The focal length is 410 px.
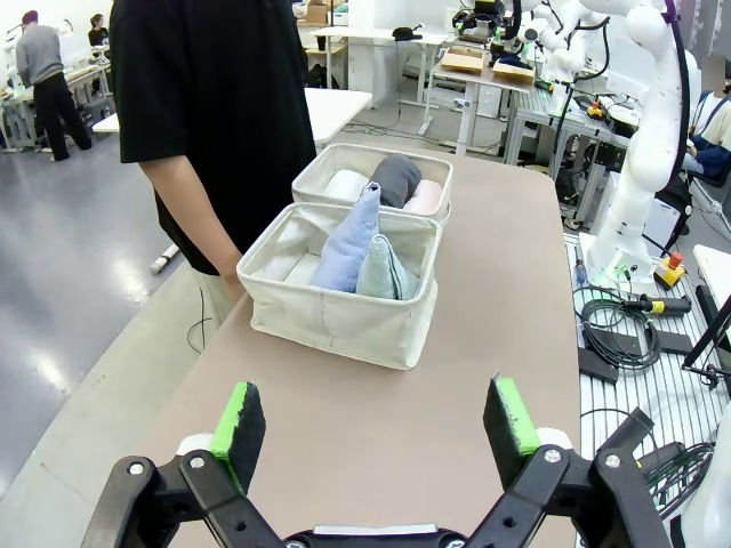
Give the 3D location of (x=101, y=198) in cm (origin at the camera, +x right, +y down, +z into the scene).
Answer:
(-205.2, -62.9, 273.7)

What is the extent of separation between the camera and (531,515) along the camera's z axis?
0.255 ft

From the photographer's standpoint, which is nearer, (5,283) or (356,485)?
(356,485)

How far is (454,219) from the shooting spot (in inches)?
36.28

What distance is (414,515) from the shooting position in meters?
0.45

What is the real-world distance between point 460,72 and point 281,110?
65.91 inches

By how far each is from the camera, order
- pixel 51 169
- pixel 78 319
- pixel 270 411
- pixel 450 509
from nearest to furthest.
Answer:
pixel 450 509 → pixel 270 411 → pixel 78 319 → pixel 51 169

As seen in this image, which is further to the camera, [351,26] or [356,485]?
[351,26]

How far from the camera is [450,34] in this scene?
3387mm

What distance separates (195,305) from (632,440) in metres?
1.85

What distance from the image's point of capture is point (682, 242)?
8.175 feet

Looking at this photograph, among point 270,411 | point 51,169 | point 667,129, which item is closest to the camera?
point 270,411

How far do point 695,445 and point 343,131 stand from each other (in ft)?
11.41

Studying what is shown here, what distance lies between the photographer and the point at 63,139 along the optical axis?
3.23 m

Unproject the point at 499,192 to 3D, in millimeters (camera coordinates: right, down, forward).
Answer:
(354, -225, 1026)

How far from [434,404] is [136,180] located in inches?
125.40

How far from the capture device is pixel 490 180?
1.07 m

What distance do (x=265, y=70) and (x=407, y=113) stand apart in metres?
3.52

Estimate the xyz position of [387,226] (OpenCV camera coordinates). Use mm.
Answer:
(41, -90, 709)

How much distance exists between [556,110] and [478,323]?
1.94 m

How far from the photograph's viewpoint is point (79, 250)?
7.379 ft

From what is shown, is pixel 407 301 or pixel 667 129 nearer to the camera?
pixel 407 301

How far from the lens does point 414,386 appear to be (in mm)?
593
